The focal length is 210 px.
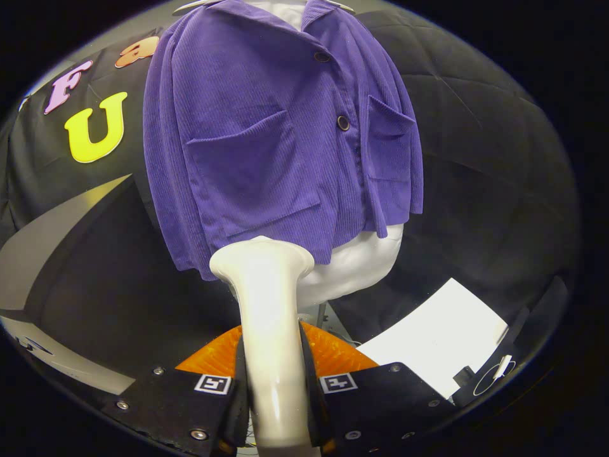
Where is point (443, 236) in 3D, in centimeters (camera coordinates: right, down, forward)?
(54.3, 2.7, 67.4)

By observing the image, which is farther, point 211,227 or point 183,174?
point 211,227

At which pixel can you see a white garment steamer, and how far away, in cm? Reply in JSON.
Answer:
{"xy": [266, 304], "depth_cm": 11.7}

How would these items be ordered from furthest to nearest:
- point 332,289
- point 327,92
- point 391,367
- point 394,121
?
point 332,289
point 394,121
point 327,92
point 391,367

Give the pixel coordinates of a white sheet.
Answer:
[441, 336]

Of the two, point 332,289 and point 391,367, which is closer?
point 391,367

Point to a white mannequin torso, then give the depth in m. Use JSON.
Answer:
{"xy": [358, 263], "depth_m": 0.366}

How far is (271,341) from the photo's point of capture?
95 millimetres

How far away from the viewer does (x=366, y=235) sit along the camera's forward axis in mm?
338

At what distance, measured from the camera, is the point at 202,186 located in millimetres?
224

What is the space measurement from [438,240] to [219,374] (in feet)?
2.779

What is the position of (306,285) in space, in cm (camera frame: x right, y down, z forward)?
(0.6, 11.3, 35.1)

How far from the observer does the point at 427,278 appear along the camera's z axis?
0.760 metres

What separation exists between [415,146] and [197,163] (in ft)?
1.161

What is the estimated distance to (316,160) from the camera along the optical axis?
249mm

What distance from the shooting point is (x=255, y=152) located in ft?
0.742

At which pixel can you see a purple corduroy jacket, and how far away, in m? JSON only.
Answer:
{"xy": [276, 133], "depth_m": 0.227}

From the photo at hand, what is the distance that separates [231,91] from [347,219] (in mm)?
251

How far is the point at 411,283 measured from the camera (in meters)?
0.835

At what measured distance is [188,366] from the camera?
0.066 m

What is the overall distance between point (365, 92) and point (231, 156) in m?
0.216
